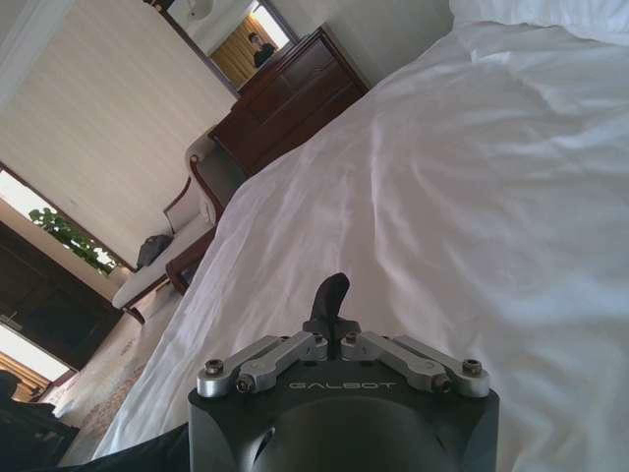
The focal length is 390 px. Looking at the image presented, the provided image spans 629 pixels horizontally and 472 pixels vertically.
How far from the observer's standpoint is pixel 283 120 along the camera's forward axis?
2.876 meters

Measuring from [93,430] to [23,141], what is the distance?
2.787 metres

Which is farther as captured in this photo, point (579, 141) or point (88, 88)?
point (88, 88)

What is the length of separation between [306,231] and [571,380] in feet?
1.787

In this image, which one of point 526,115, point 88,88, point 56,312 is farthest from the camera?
point 56,312

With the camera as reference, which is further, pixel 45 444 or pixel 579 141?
pixel 45 444

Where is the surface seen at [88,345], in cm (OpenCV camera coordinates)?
(-255.4, 122.5, 439.9)

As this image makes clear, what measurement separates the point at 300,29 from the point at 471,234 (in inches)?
118.69

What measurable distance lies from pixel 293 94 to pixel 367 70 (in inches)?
28.46

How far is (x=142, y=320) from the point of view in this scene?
3.849m

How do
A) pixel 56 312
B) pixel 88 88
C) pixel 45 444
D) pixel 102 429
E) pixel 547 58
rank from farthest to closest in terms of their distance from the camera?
pixel 56 312, pixel 88 88, pixel 45 444, pixel 102 429, pixel 547 58

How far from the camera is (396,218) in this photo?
548 millimetres

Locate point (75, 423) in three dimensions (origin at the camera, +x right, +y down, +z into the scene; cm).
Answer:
(-188.4, 147.4, 305.2)

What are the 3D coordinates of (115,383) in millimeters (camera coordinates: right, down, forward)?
(-1569, 1164, 3071)

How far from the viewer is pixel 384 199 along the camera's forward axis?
611 mm

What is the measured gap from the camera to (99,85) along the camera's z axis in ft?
10.909

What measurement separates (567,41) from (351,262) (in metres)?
0.493

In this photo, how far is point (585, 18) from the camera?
51.8 centimetres

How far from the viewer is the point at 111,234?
4162 mm

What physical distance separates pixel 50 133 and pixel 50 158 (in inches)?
10.84

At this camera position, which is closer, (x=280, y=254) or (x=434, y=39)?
(x=280, y=254)

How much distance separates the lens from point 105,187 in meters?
3.864

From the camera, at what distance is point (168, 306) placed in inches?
142.65
